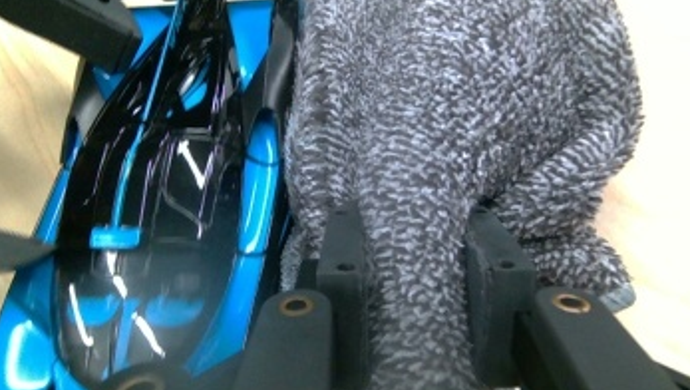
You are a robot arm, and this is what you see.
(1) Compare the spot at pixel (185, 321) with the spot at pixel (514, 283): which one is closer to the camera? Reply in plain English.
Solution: Between the spot at pixel (185, 321) and the spot at pixel (514, 283), the one that comes first in depth is the spot at pixel (514, 283).
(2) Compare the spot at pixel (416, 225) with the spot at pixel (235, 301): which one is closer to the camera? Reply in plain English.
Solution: Between the spot at pixel (416, 225) and the spot at pixel (235, 301), the one that comes first in depth is the spot at pixel (416, 225).
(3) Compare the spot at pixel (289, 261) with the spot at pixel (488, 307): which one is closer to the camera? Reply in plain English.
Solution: Between the spot at pixel (289, 261) and the spot at pixel (488, 307), the one that comes first in depth is the spot at pixel (488, 307).
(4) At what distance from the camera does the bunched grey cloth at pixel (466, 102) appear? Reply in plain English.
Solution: The bunched grey cloth at pixel (466, 102) is at a depth of 8.6 cm.
